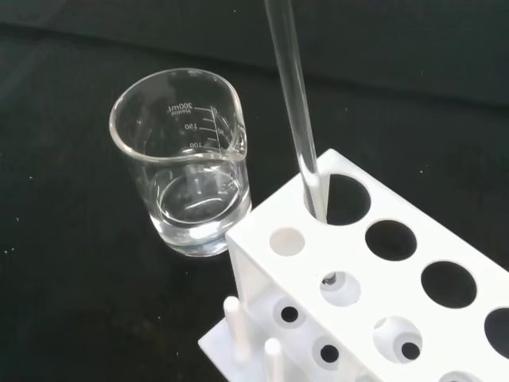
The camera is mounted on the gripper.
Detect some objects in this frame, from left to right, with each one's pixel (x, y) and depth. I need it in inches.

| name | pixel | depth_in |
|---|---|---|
| clear glass beaker | [180, 133] | 11.8 |
| white test tube rack | [315, 303] | 7.7 |

